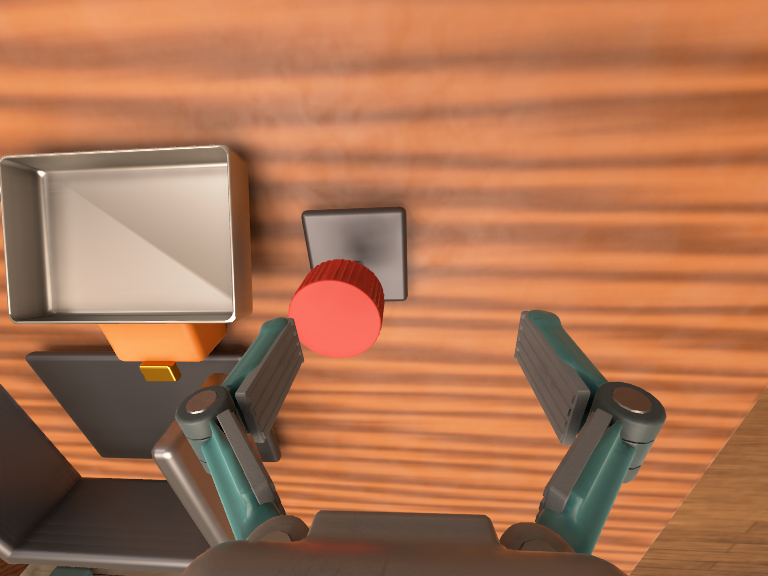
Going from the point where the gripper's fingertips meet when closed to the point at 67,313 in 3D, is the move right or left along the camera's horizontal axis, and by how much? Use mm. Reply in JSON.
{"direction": "left", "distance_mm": 302}

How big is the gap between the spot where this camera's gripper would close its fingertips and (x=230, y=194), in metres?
0.19

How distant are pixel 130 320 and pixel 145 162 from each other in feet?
0.45

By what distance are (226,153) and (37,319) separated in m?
0.22

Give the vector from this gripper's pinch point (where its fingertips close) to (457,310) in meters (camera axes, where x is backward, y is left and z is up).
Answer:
(-0.187, -0.069, -0.003)

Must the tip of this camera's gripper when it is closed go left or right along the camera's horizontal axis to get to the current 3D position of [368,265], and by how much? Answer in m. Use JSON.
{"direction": "left", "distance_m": 0.024}

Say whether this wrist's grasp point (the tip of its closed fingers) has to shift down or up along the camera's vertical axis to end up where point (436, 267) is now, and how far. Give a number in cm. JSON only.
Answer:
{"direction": "up", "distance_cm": 4.2}

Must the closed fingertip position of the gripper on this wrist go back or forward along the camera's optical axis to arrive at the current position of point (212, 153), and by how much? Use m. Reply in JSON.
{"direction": "forward", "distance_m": 0.109}

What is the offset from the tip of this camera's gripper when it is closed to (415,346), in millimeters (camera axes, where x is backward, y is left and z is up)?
(-212, -27, -46)

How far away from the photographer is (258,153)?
26.0cm

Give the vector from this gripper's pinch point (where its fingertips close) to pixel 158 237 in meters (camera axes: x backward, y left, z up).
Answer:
(-0.134, 0.211, 0.067)

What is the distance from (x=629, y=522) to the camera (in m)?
0.49

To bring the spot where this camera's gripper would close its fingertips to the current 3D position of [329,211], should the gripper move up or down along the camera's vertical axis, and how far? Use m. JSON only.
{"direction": "up", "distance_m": 0.089}

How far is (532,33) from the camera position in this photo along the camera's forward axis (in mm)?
212

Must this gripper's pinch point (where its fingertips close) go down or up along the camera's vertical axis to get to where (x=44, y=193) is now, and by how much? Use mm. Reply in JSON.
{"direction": "up", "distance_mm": 108}

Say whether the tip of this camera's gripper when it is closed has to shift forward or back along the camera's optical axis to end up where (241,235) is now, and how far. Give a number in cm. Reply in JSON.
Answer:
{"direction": "forward", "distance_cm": 11.3}

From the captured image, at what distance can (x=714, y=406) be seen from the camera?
36.2 centimetres

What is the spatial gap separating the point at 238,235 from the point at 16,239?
0.646ft

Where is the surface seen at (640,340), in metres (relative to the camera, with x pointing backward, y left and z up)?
(-0.325, -0.277, -0.057)

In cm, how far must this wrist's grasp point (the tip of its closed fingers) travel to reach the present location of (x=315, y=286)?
7.3
